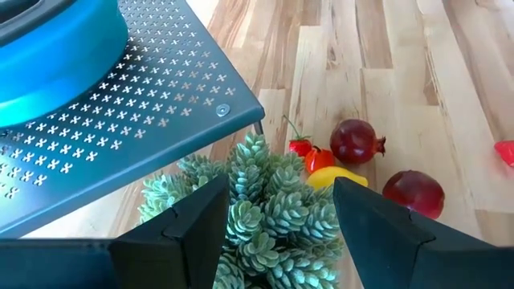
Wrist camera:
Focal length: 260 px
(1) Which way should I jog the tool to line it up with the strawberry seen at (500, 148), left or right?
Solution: right
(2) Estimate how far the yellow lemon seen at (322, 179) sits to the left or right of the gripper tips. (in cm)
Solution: right 5 cm
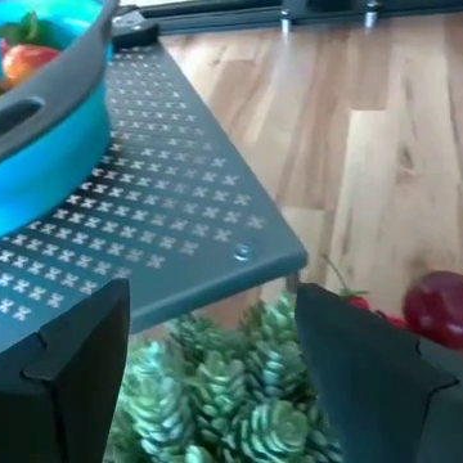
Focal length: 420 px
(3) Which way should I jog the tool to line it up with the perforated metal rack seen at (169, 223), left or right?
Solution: left
